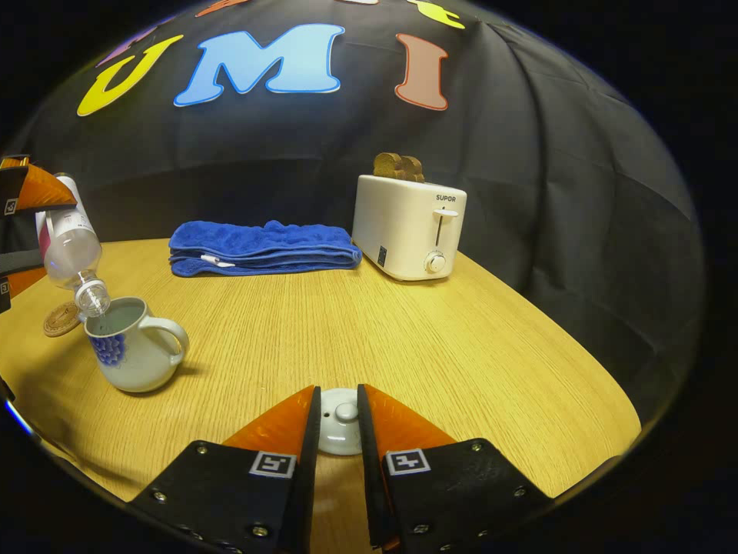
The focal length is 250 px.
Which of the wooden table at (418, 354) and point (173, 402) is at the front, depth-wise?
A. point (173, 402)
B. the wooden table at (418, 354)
A. point (173, 402)
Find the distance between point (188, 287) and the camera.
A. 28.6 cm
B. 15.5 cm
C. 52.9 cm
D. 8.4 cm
A. 28.6 cm
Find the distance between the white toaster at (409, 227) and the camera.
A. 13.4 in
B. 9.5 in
A. 13.4 in
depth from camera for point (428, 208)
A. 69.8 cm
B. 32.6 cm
B. 32.6 cm
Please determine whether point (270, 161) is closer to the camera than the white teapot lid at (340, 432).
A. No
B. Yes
A. No
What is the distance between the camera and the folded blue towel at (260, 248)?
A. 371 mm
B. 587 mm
A. 371 mm
